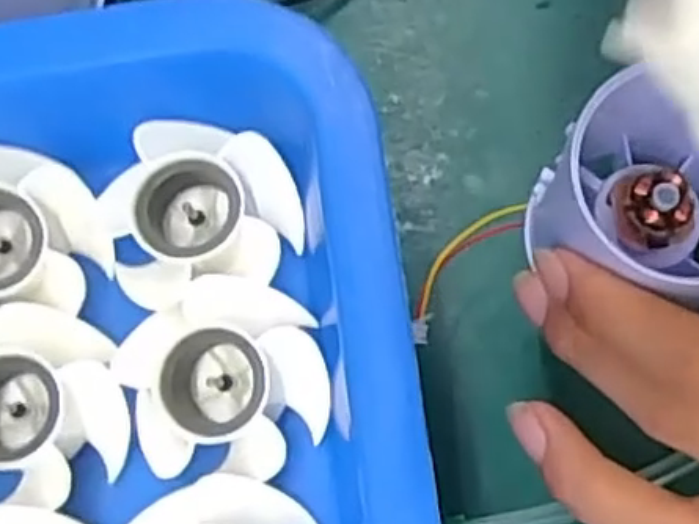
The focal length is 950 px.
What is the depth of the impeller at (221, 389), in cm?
20.4
